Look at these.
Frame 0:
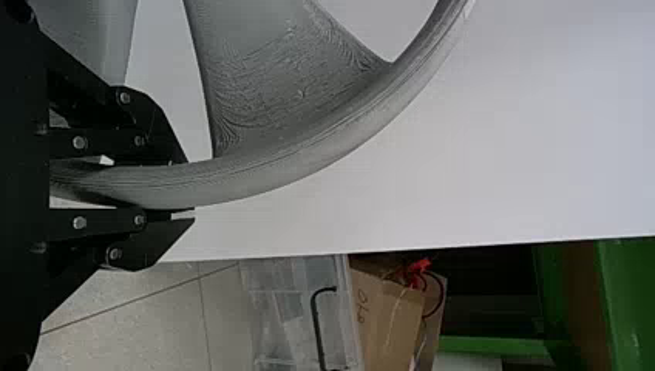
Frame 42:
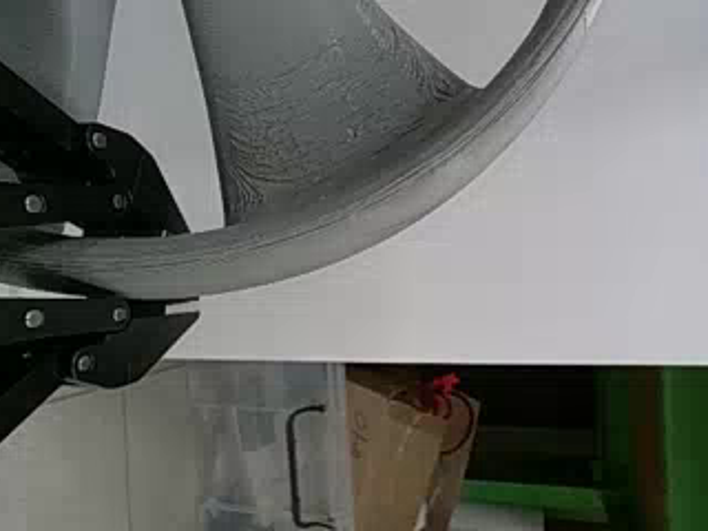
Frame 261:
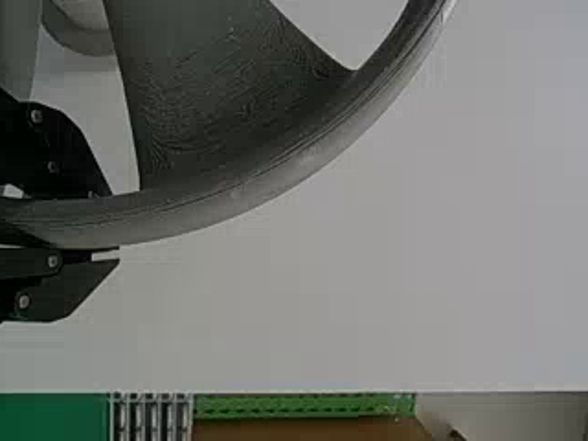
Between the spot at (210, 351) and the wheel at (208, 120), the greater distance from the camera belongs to the spot at (210, 351).
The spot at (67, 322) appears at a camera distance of 31.4 cm.
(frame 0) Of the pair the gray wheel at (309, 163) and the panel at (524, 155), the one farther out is the panel.
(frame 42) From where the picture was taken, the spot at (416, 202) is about 11.3 cm away.
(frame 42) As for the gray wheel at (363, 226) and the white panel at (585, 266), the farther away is the white panel.
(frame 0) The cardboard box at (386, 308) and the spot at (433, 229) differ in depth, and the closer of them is the spot at (433, 229).
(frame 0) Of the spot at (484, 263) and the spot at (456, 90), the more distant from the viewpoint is the spot at (484, 263).
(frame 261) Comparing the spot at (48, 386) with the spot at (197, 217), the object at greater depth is the spot at (48, 386).
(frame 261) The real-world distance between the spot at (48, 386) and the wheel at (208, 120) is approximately 30.8 cm.
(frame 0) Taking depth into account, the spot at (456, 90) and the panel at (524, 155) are 10.2 cm apart.
